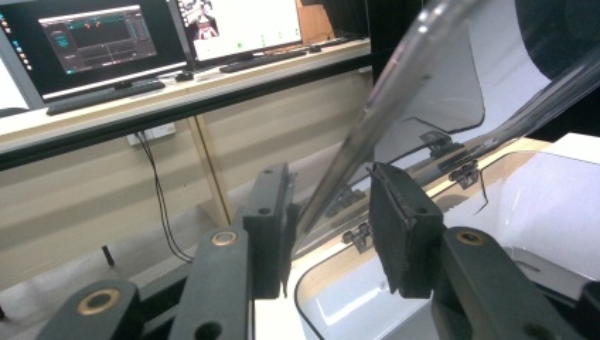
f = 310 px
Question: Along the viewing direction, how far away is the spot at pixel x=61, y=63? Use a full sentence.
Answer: The distance between the lens and the spot at pixel x=61, y=63 is 1.23 m.

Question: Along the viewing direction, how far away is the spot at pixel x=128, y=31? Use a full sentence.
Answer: The distance between the lens and the spot at pixel x=128, y=31 is 1.30 m.

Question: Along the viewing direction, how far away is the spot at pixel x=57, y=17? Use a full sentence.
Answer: The distance between the lens and the spot at pixel x=57, y=17 is 1.18 m.

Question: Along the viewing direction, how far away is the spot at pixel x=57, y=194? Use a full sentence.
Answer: The distance between the lens and the spot at pixel x=57, y=194 is 1.05 m.

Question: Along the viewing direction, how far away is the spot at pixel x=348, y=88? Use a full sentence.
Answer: The distance between the lens and the spot at pixel x=348, y=88 is 1.59 m.

